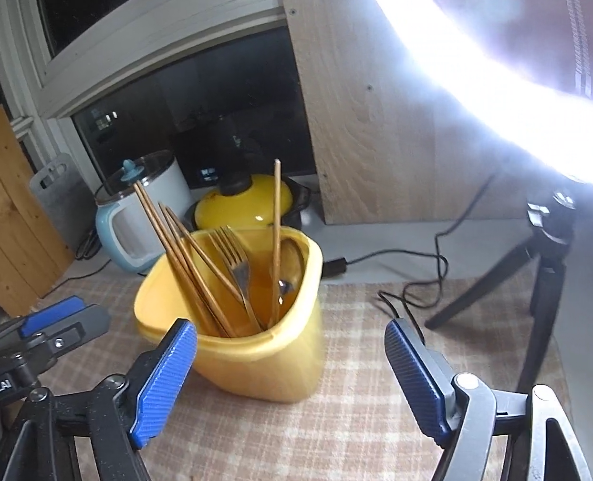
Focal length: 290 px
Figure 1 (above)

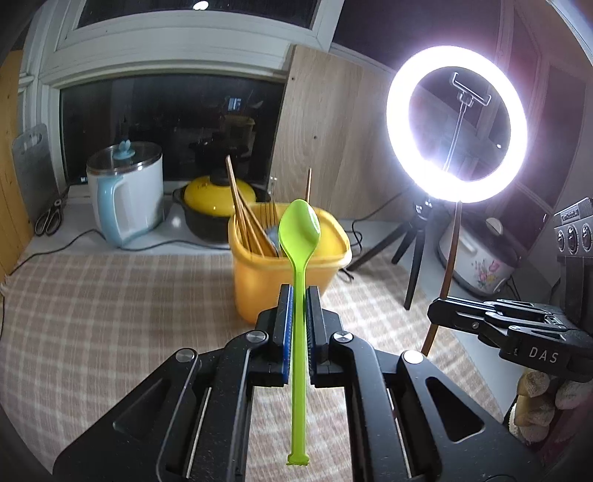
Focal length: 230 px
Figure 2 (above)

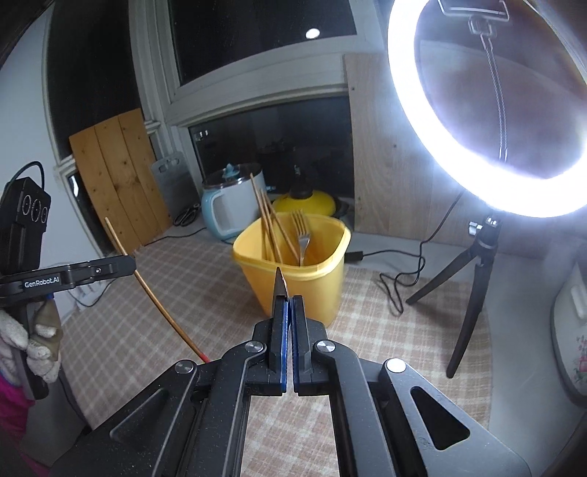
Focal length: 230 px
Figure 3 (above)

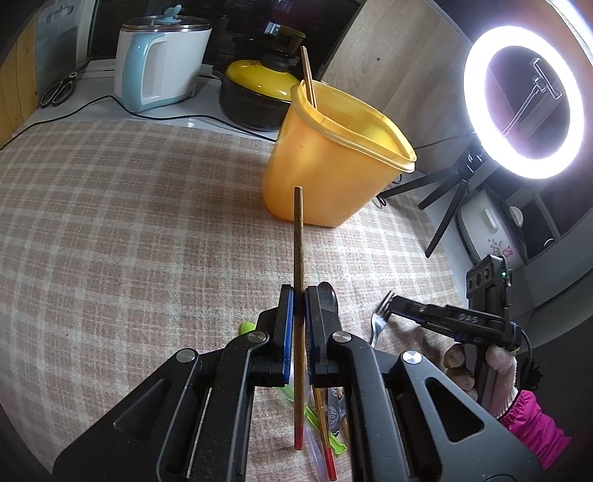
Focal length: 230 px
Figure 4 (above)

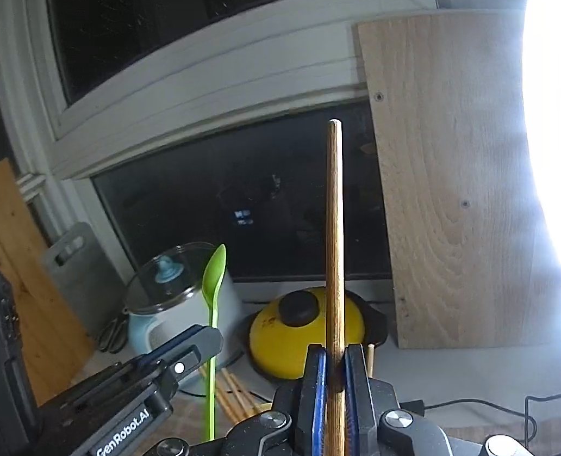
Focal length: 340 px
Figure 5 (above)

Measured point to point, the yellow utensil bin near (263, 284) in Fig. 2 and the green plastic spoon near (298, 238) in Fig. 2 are 13.2 centimeters apart.
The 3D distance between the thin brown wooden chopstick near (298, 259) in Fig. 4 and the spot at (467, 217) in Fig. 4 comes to 61.0 centimeters.
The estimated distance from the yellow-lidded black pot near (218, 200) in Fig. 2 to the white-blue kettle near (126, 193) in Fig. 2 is 17.3 centimeters.
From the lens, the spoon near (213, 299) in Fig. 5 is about 20.7 centimeters away.
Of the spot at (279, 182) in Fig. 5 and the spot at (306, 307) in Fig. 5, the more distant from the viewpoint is the spot at (279, 182) in Fig. 5.
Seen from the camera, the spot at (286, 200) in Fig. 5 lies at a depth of 52.1 centimeters.
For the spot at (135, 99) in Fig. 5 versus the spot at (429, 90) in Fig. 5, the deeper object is the spot at (135, 99) in Fig. 5.
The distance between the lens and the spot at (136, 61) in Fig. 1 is 38.9 centimeters.
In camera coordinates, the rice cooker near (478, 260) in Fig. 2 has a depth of 43.8 centimeters.
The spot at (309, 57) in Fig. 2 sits 37.7 centimeters from the camera.
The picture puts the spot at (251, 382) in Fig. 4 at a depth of 6.2 centimeters.
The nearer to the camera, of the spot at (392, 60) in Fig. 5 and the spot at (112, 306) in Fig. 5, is the spot at (392, 60) in Fig. 5.
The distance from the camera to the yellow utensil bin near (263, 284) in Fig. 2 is 24.6 centimeters.
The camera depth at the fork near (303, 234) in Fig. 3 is 34.1 centimeters.
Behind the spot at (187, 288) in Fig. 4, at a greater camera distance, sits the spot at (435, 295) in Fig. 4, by 15.0 centimeters.
